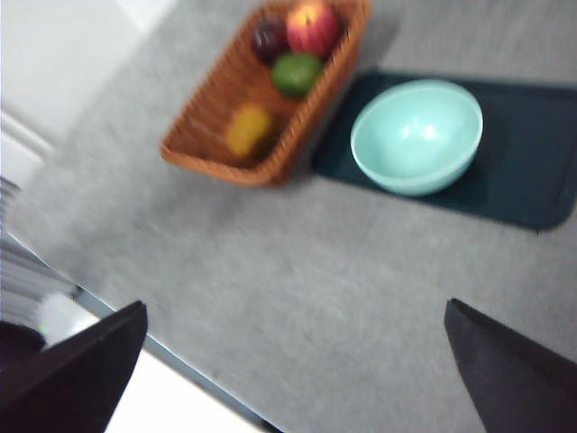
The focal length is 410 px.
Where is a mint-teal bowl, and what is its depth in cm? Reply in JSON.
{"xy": [416, 136], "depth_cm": 43.8}
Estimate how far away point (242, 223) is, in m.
0.49
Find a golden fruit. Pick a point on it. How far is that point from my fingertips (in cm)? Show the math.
Where the fingertips would meet: pixel (299, 312), depth ≈ 12.3 cm
Golden fruit: pixel (249, 129), depth ≈ 48.1 cm
Forward = object depth − fingertip depth = 48.1 − 12.3 = 35.8 cm
Right of the fingertips ≈ -5.6 cm
Down from the fingertips ≈ -13.1 cm
Total distance = √(forward² + right² + down²) = √(35.8² + (-5.6)² + (-13.1)²) = 38.5 cm
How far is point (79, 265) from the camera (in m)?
0.57
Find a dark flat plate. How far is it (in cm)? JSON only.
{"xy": [524, 171], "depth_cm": 38.3}
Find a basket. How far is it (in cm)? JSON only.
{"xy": [215, 108], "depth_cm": 56.5}
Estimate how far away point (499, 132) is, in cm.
41.2
